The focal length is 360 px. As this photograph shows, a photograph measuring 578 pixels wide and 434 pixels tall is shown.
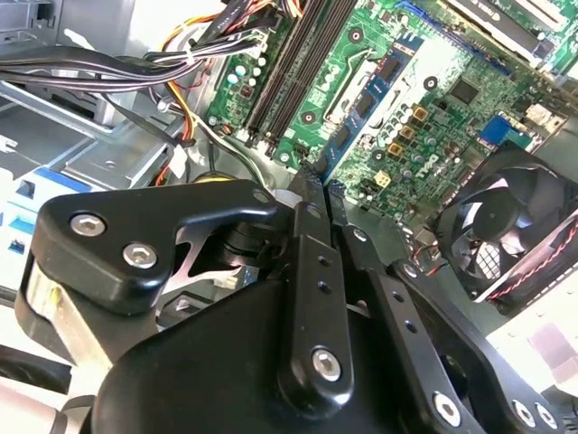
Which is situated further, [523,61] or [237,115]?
[237,115]

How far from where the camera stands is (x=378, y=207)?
0.362 meters

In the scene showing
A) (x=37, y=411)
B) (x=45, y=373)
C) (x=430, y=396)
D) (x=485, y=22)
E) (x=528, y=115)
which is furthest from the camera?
(x=45, y=373)

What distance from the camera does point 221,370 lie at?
62 mm

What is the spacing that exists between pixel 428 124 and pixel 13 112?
11.95 inches

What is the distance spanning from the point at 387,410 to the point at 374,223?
0.301 metres

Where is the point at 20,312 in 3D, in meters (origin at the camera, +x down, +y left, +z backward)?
(0.023, 0.063, -0.083)

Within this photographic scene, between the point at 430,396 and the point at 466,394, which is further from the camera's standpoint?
the point at 466,394

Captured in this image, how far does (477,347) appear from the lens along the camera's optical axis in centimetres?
9.0

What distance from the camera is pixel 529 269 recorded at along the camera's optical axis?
0.214m

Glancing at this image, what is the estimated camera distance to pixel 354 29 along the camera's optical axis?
27.5 cm

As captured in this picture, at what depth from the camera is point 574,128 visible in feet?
0.851

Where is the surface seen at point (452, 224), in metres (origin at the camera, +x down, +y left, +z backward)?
(0.008, -0.135, -0.291)

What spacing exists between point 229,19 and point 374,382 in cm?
22.6

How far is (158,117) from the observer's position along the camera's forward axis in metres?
0.325

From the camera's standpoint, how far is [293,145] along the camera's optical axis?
0.326 metres

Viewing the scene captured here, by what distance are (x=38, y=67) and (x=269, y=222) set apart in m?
0.174

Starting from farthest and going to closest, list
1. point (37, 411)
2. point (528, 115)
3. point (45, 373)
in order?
point (45, 373)
point (37, 411)
point (528, 115)

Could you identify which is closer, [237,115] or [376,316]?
[376,316]

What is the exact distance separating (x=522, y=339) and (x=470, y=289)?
1.66 inches

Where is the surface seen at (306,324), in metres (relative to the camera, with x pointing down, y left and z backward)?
(0.021, -0.004, -0.071)

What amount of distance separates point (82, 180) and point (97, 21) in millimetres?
184

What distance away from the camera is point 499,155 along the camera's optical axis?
26.9 centimetres
